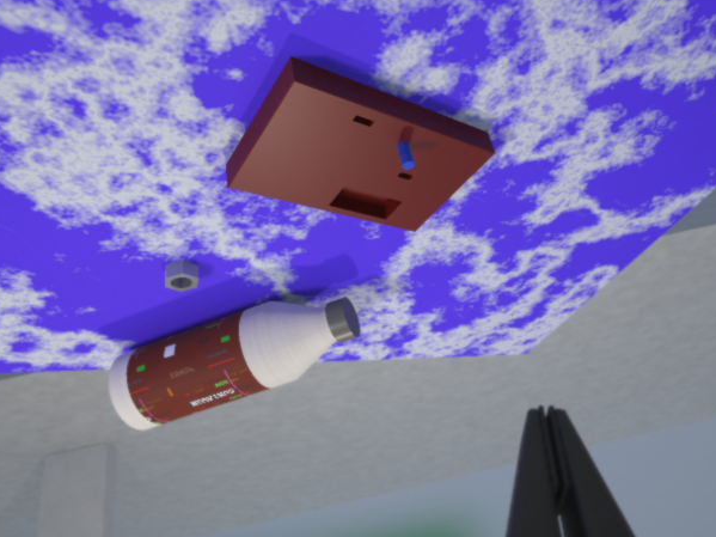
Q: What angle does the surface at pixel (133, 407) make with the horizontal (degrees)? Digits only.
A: 41
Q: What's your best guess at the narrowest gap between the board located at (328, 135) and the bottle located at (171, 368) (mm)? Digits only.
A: 78
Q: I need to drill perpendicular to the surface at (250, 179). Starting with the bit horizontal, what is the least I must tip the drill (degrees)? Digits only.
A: 90
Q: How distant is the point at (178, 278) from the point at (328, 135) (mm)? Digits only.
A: 165
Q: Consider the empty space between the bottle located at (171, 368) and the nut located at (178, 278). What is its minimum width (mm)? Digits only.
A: 43
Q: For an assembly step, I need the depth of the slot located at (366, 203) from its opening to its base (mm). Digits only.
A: 10
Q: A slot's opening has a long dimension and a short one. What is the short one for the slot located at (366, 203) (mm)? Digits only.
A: 18
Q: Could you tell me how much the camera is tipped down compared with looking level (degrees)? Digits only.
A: 31
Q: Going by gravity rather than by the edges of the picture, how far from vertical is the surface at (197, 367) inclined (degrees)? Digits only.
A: 26
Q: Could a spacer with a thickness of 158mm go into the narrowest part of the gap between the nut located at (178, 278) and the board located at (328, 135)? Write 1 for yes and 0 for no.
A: 0
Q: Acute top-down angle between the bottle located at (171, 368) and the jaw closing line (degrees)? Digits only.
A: 19
